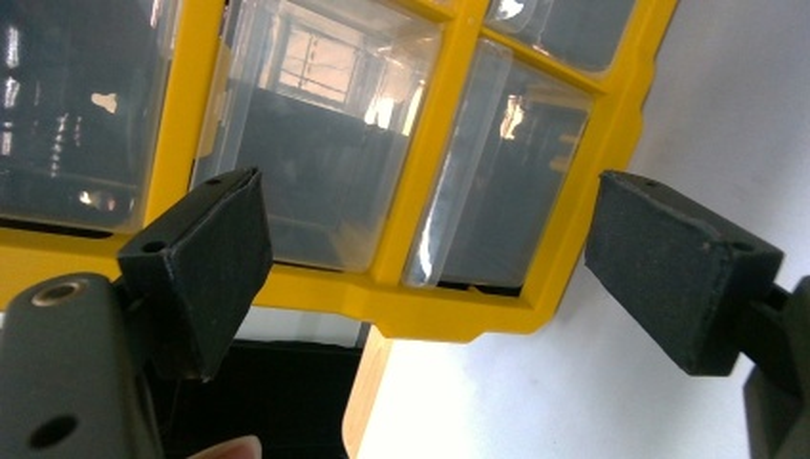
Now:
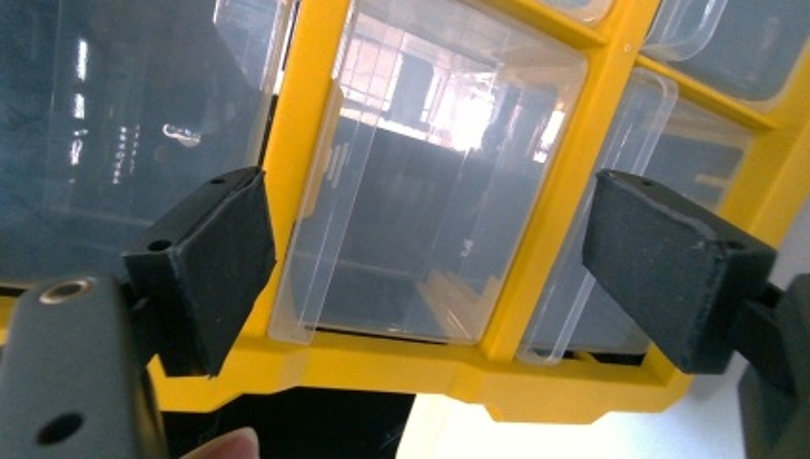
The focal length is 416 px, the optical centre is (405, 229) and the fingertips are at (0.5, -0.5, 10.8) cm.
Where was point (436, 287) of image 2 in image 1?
[345, 235]
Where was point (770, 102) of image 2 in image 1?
[604, 72]
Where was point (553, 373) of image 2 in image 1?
[431, 295]
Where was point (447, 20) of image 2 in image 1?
[335, 1]
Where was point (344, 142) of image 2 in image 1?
[229, 89]
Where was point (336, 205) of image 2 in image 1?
[226, 139]
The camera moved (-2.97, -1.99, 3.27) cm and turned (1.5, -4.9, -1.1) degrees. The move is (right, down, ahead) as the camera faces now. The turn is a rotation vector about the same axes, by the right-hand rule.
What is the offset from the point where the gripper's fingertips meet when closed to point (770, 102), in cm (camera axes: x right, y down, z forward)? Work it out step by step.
Match in image 1: (604, 72)
Lens distortion: small
Without the rotation = (604, 72) rotated by (-1.5, 4.9, 1.1) degrees = (651, 82)
Disparity in x = 651 - 770 = -119 px
Pixels from centre = 651 - 405 = 246 px
Depth = (focal length * move right - pixels from centre * move ahead) / disparity = (416 * (-2.97) - 246 * 3.27) / (-119) = (-1235.52 - 804.42) / (-119) = -2039.94 / (-119) = 17.1 cm
Right of the camera ≈ 15.2 cm
Down from the camera ≈ -5.3 cm
Offset = (right, down, depth) - fingertips = (15.2, -5.3, 17.1) - (0.5, -0.5, 10.8) = (14.7, -4.8, 6.3) cm
Would closing now pinch that exact spot? no
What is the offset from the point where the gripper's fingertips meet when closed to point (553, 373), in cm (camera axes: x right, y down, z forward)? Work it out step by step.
Match in image 1: (431, 295)
Lens distortion: small
Without the rotation = (431, 295) rotated by (-1.5, 4.9, 1.1) degrees = (466, 308)
Disparity in x = 466 - 553 = -87 px
Pixels from centre = 466 - 405 = 61 px
Depth = (focal length * move right - pixels from centre * move ahead) / disparity = (416 * (-2.97) - 61 * 3.27) / (-87) = (-1235.52 - 199.47) / (-87) = -1434.99 / (-87) = 16.5 cm
Right of the camera = (x - centre x) * depth / focal length = (553 - 405) * 16.5 / 416 = 5.9 cm
Down from the camera = (y - centre y) * depth / focal length = (373 - 229) * 16.5 / 416 = 5.7 cm
Offset = (right, down, depth) - fingertips = (5.9, 5.7, 16.5) - (0.5, -0.5, 10.8) = (5.4, 6.2, 5.7) cm
Would closing now pinch that exact spot? no
